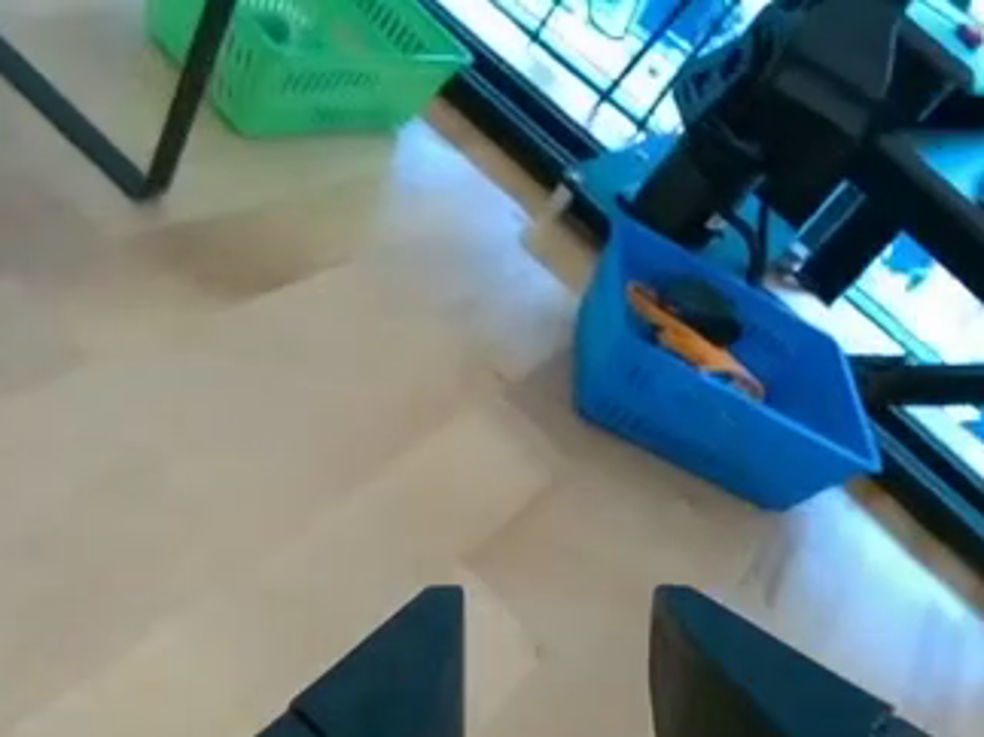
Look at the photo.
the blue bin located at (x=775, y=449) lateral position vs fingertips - right 13.7 cm
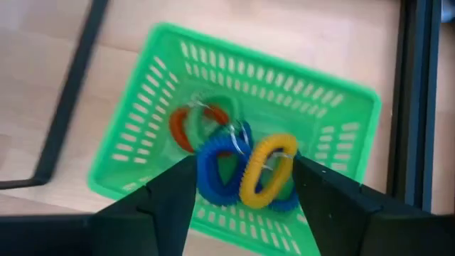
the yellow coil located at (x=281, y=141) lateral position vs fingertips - right 2.9 cm
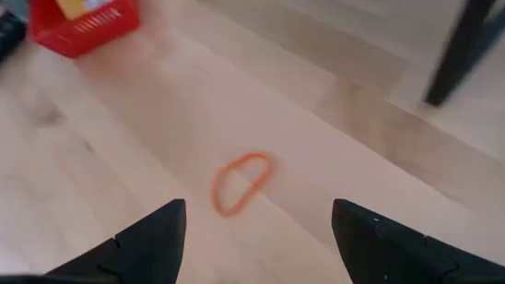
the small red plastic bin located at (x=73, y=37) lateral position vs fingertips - left 23.5 cm
